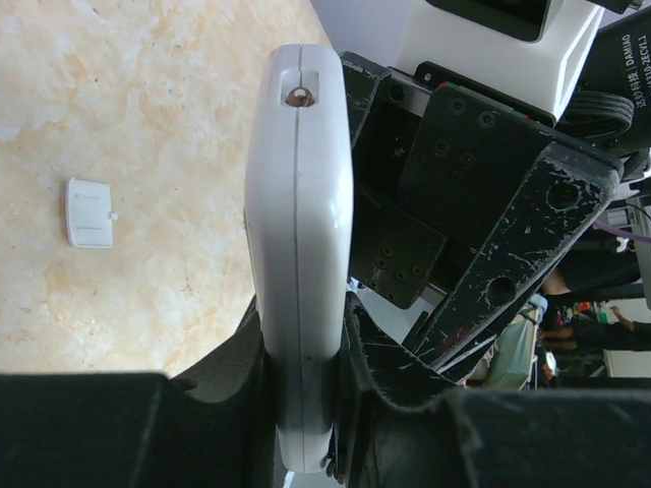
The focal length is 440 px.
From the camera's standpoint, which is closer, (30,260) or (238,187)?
(30,260)

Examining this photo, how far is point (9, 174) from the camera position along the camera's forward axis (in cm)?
27.4

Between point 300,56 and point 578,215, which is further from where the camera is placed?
point 578,215

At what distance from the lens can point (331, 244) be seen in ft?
0.230

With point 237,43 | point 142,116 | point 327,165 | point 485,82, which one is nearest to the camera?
point 327,165

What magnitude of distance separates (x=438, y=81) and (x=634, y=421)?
141 mm

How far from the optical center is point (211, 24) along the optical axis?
45.9cm

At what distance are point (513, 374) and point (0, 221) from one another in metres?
2.664

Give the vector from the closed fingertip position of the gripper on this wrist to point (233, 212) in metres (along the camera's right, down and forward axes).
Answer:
(-0.090, -0.051, 0.297)

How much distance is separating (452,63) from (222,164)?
0.328m

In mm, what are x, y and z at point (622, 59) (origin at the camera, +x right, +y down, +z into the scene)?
(116, -72, 174)

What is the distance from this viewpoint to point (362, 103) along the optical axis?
149 millimetres

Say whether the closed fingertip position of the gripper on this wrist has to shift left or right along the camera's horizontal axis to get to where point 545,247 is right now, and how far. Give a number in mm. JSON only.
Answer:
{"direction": "right", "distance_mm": 70}

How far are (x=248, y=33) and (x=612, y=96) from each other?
43.7cm

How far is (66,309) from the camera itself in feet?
0.958

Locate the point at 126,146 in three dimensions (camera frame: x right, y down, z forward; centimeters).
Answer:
(-16.2, -7.9, 35.1)

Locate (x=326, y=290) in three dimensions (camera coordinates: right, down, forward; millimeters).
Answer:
(0, 8, 78)

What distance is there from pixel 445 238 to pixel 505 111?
51 millimetres

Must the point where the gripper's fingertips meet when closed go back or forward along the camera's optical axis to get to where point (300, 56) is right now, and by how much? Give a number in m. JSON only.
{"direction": "back", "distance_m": 0.064}

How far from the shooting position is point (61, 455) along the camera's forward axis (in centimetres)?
2.9

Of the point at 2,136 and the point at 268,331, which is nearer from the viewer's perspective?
the point at 268,331

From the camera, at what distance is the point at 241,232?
451 mm

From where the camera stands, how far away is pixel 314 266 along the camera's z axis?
73mm

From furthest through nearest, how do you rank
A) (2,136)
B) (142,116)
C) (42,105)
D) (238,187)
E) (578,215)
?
(238,187) > (142,116) > (42,105) > (2,136) > (578,215)

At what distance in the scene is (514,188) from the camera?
0.473ft

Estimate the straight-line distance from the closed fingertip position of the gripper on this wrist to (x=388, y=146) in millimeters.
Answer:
66

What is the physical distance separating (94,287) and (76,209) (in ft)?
0.186
